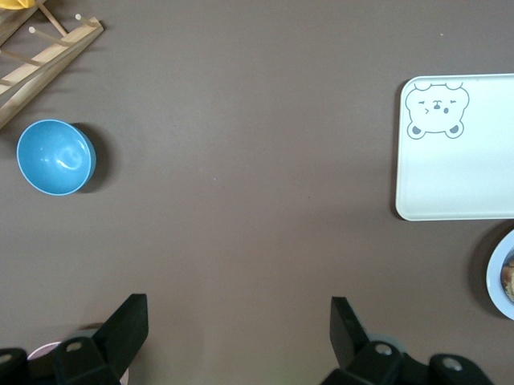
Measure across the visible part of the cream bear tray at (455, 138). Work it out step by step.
Real size ≈ 26.7 cm
Edges: (454, 76), (454, 219)
Apparent size = 219 − 76 = 143 px
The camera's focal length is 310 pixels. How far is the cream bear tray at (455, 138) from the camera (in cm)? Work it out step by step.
Depth = focal length × real size / apparent size = 310 × 26.7 / 143 = 57.9 cm
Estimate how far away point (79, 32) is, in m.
0.542
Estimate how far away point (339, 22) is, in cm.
55.0
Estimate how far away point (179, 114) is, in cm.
58.3
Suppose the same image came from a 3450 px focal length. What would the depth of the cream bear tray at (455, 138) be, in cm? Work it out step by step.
Depth = focal length × real size / apparent size = 3450 × 26.7 / 143 = 644.2 cm
